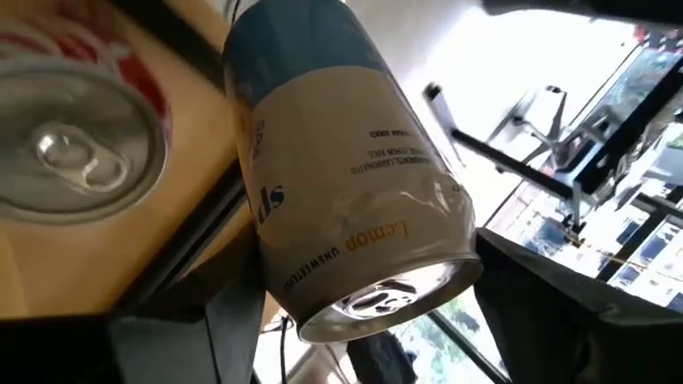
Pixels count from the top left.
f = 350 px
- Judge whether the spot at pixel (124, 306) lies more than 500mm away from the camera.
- Nope
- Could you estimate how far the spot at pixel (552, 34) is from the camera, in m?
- 2.198m.
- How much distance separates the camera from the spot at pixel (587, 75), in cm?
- Approximately 276.2cm.
